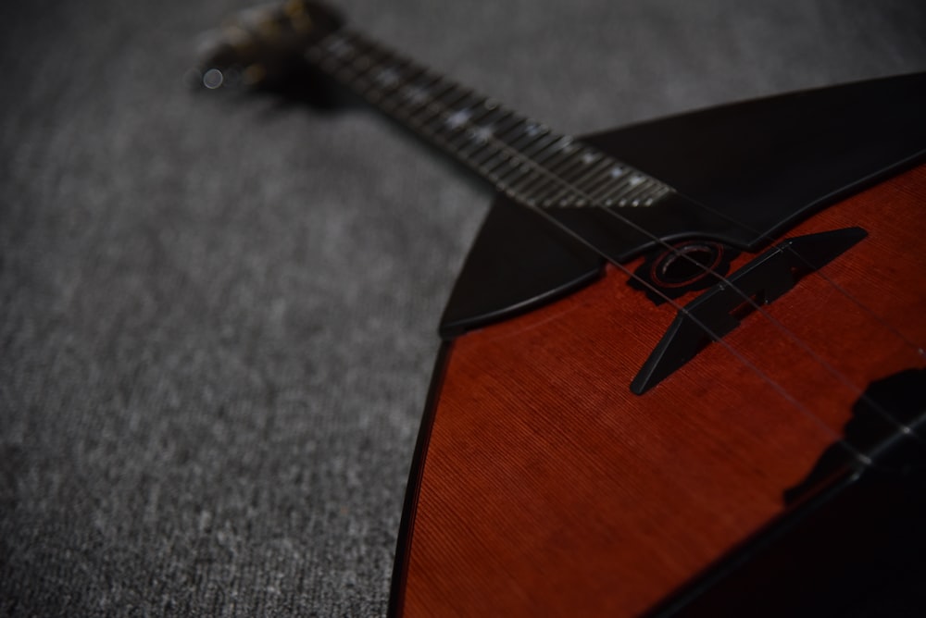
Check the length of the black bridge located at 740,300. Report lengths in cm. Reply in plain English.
My estimate is 10.6 cm.
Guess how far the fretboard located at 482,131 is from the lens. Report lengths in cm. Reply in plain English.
Approximately 52.4 cm.
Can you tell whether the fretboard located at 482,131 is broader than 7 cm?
nope
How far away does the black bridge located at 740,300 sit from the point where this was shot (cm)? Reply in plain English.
38.5 cm or so.
